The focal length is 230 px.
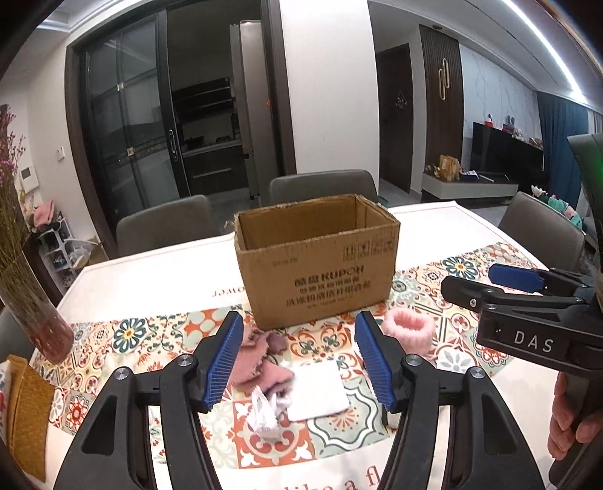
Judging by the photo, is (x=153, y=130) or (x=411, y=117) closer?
(x=153, y=130)

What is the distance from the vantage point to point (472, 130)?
2079 mm

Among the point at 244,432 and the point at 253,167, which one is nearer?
the point at 244,432

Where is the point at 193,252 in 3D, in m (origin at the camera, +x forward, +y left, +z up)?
(0.594, 0.291, 0.010)

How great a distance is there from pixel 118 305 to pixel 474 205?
3374mm

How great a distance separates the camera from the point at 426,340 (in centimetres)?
26.5

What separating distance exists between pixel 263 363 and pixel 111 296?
472 millimetres

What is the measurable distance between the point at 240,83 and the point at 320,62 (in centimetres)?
55.7

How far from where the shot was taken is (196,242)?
25.00 inches

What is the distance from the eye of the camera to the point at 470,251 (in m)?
0.48

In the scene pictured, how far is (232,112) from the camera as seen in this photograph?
2862 mm

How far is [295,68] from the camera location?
1.03m

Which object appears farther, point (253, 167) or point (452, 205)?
point (253, 167)

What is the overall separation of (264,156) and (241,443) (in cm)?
160.7

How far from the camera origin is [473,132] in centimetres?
201.6

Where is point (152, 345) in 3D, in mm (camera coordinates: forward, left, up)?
(338, 266, -161)

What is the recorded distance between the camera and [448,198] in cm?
213.4

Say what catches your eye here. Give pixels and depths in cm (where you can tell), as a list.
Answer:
- mustard-coloured cloth [26,411]
- white folded cloth [320,388]: 26.9 cm
- open cardboard box [317,260]: 30.2 cm
- fluffy pink ring [409,334]
